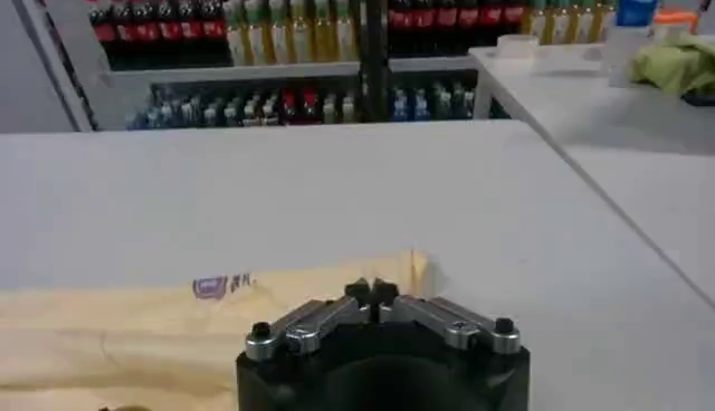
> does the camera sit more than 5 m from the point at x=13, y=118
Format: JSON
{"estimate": false}
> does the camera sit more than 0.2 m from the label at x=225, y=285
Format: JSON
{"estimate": true}
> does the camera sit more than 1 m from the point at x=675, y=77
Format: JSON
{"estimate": false}
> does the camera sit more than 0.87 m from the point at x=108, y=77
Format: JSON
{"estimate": true}
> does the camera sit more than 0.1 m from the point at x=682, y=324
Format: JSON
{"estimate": true}
